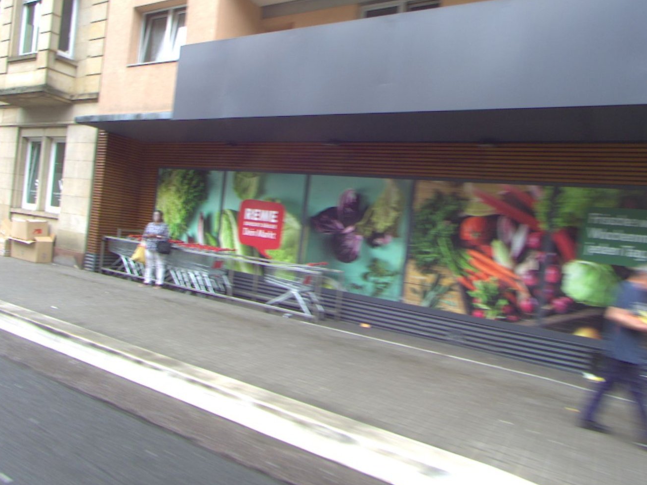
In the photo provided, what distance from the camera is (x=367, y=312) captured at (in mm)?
8737

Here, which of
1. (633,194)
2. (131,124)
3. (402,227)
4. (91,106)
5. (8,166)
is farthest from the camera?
(8,166)

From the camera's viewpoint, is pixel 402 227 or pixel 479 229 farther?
pixel 402 227

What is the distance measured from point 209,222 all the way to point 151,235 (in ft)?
4.57

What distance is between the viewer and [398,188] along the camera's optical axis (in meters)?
8.52

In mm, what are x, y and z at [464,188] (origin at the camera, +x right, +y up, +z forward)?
(2286, 842, 7939)

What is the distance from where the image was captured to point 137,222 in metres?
12.0

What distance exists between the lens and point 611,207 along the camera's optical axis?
6.90 m

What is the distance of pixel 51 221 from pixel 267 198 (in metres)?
6.12

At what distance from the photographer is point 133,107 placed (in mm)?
10452

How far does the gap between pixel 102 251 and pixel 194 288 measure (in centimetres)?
237

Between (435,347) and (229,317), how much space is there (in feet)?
10.9

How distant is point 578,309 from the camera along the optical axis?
704 cm

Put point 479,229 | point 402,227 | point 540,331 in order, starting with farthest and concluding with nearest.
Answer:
point 402,227 → point 479,229 → point 540,331

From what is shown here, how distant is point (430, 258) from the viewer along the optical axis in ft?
26.8

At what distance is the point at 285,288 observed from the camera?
874cm

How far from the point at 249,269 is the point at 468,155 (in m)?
4.87

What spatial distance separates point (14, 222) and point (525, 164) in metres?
11.6

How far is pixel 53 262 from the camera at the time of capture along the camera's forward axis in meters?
12.0

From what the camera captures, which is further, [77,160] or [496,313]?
[77,160]

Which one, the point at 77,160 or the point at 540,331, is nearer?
the point at 540,331

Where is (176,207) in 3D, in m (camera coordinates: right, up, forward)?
(-3.46, 0.80, 11.40)

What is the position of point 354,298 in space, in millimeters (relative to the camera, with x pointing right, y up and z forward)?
(560, -971, 8857)
